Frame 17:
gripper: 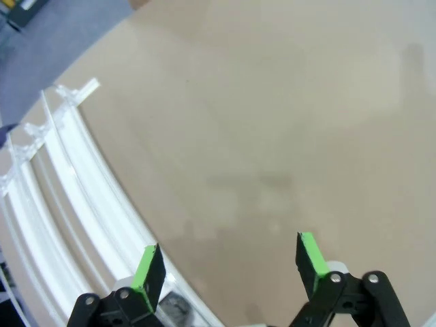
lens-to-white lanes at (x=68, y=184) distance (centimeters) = 27
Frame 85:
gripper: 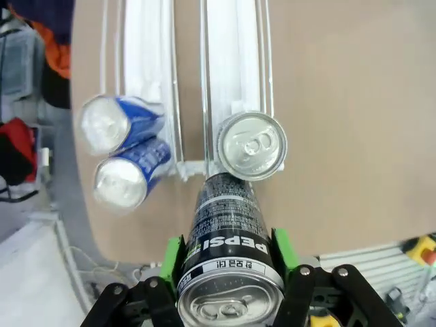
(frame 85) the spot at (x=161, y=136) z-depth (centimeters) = 33
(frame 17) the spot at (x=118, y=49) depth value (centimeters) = 29
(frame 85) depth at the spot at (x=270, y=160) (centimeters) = 23
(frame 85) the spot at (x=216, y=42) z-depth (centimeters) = 30
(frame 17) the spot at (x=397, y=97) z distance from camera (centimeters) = 23
